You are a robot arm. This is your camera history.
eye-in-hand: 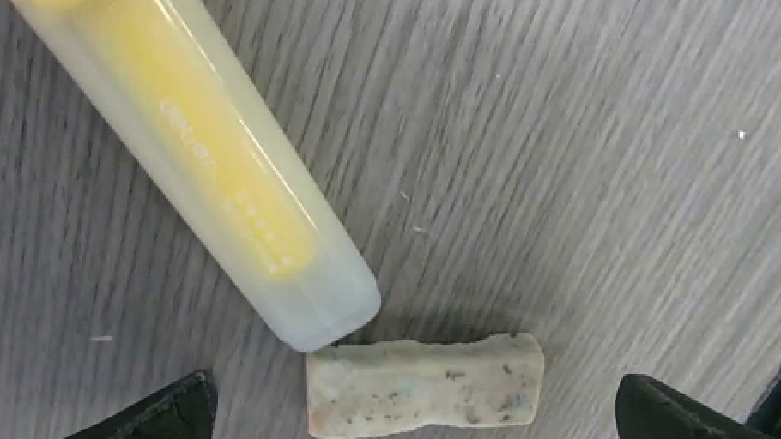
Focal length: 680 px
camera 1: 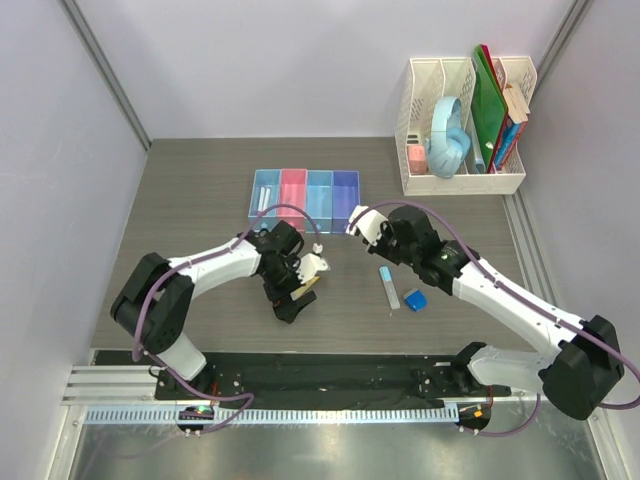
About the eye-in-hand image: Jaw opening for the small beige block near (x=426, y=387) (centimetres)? 1.9 cm
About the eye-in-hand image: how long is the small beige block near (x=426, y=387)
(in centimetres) 5.4 cm
